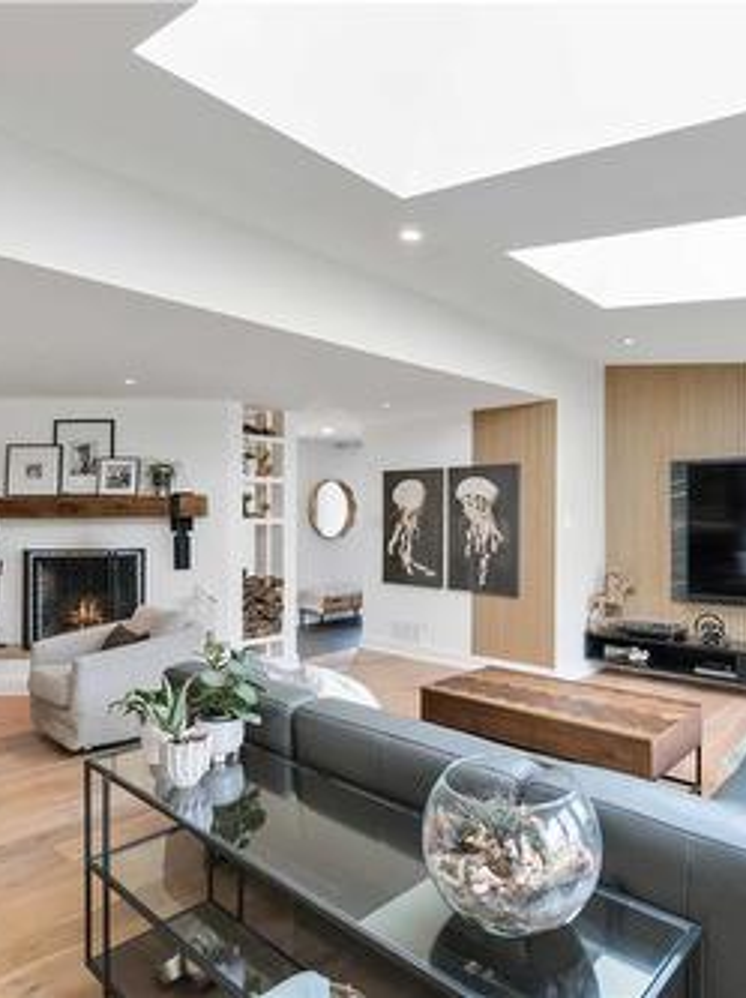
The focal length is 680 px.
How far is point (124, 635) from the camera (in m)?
4.201
